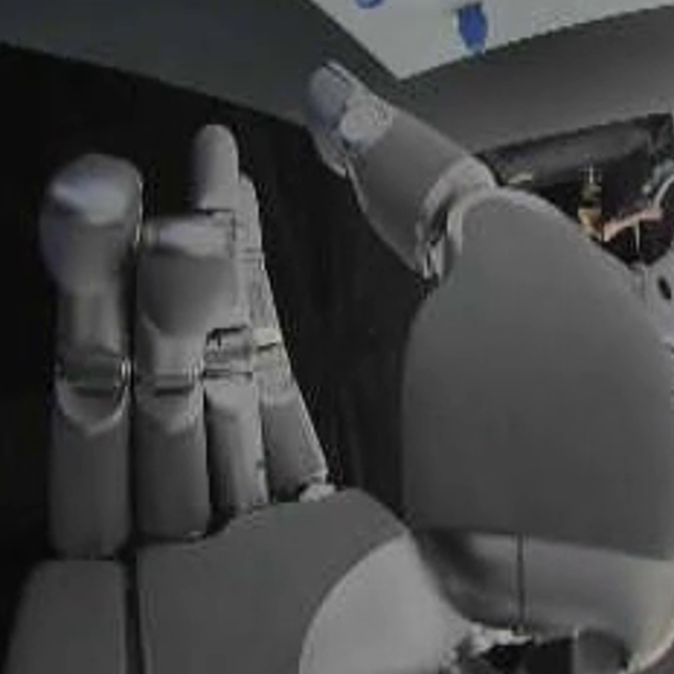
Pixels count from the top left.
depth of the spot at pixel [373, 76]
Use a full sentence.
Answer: The spot at pixel [373, 76] sits 32.4 cm from the camera.
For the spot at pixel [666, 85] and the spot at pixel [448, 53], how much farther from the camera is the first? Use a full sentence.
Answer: Measured from the camera, the spot at pixel [666, 85] sits behind the spot at pixel [448, 53] by 9.9 cm.
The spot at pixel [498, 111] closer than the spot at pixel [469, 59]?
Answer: no
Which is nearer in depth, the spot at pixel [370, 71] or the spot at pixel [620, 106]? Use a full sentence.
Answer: Out of the spot at pixel [370, 71] and the spot at pixel [620, 106], closest to the camera is the spot at pixel [370, 71].
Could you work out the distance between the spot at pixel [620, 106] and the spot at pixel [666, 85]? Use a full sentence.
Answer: The distance separating the spot at pixel [620, 106] and the spot at pixel [666, 85] is roughly 9.5 cm.
